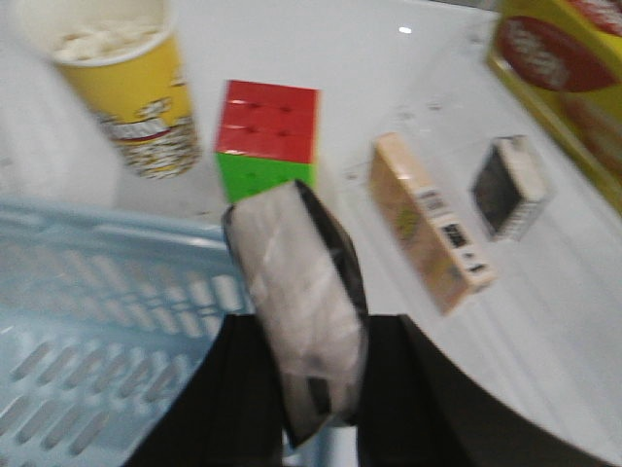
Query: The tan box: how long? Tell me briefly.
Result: close to 0.153 m
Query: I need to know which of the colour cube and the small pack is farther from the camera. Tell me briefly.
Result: The small pack.
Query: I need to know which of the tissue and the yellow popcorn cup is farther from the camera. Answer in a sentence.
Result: The yellow popcorn cup sits farther back.
